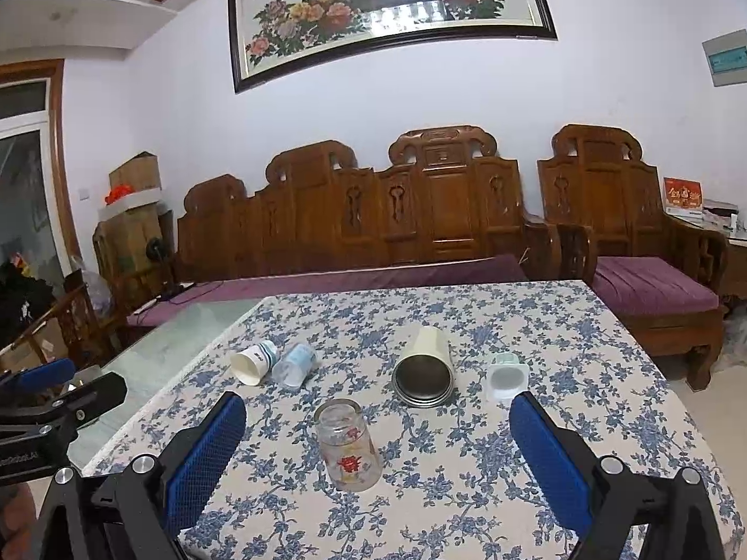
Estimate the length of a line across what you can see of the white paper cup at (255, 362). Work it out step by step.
Physical size ≈ 6.2 cm
Edges: (248, 347), (263, 377)
Apparent size = √((263 - 248)² + (377 - 347)²) = 34 px
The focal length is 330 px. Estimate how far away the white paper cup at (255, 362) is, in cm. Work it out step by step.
Distance from the camera = focal length × physical size / apparent size = 330 × 6.2 / 34 = 60.2 cm
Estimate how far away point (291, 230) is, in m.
1.699
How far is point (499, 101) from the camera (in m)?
1.280
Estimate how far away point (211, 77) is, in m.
1.514
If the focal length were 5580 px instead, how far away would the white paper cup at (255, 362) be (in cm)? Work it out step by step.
Distance from the camera = focal length × physical size / apparent size = 5580 × 6.2 / 34 = 1017.5 cm
